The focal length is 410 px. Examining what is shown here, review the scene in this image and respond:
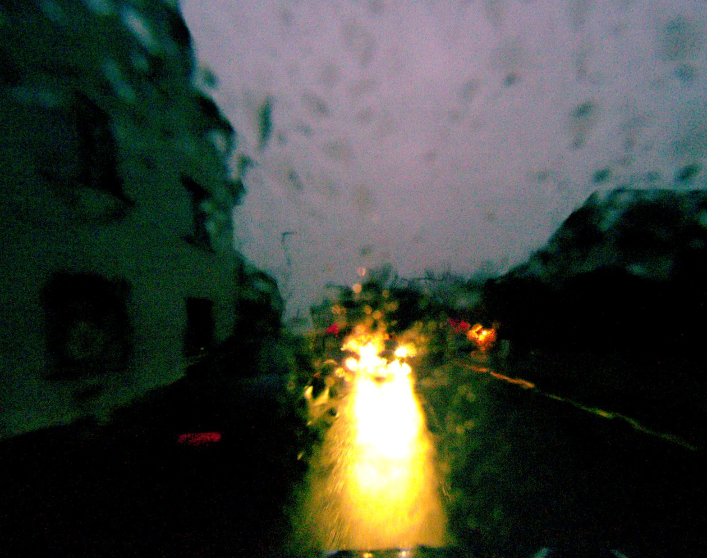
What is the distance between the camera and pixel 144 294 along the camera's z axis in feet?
27.3

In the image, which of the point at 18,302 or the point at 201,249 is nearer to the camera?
the point at 18,302

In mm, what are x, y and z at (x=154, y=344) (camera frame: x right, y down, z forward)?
(-3809, 1321, 8469)

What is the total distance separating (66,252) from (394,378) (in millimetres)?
12698

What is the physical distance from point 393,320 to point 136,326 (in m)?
46.1

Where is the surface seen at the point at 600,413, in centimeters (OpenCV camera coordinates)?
(505, 270, 752)

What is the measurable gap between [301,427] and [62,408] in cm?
347

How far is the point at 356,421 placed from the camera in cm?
825

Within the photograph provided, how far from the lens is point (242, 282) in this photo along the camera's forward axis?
34.1m

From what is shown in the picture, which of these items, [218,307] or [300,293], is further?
[300,293]

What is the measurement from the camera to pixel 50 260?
6.28m

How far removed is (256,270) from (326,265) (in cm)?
620

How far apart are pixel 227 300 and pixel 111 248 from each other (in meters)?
4.87

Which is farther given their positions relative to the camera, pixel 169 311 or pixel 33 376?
pixel 169 311

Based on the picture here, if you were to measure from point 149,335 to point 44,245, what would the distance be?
2632 mm

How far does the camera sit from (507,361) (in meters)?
18.7

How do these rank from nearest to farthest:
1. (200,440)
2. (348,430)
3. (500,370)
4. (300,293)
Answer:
1. (200,440)
2. (348,430)
3. (500,370)
4. (300,293)

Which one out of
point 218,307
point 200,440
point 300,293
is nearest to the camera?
point 200,440

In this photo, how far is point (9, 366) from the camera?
17.9ft

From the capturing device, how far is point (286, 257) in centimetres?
1947

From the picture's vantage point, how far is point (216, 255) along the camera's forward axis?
38.7 ft

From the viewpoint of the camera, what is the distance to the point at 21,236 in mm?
5895

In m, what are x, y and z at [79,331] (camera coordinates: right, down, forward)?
(-4.53, 0.93, 7.48)
